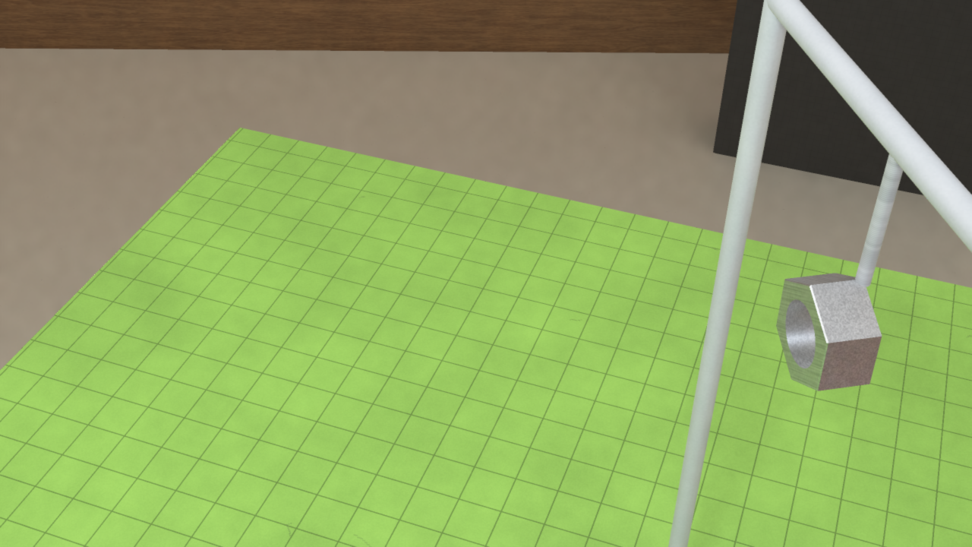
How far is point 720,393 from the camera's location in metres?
0.600

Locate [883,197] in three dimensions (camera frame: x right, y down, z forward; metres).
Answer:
(0.089, -0.017, 0.262)

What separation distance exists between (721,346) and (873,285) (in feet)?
1.052

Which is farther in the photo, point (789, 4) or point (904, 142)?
point (789, 4)

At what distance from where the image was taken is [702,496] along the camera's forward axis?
54.7 cm

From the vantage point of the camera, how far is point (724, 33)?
2.438m

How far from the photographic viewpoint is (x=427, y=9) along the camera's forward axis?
2399mm

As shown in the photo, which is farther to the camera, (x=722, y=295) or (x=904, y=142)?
(x=722, y=295)

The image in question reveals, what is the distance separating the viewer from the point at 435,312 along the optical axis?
25.43 inches

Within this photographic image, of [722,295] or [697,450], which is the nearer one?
[722,295]

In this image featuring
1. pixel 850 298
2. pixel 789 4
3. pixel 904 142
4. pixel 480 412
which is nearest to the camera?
pixel 904 142

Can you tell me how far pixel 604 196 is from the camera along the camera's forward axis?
81.25 inches

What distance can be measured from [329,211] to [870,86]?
48.7cm

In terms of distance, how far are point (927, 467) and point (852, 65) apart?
34.6cm

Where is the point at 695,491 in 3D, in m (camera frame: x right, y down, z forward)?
(0.077, 0.080, 0.429)

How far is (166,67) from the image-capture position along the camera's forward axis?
2397 millimetres

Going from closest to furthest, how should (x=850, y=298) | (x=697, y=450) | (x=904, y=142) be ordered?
(x=904, y=142) → (x=850, y=298) → (x=697, y=450)

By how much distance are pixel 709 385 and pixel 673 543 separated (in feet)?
0.283

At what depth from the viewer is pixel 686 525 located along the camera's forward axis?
440mm

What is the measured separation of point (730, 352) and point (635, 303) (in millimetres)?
61

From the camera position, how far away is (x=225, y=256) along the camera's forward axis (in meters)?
0.682

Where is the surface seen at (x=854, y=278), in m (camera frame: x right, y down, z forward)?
(0.088, 0.001, 0.281)

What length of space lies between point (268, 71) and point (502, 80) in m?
0.477
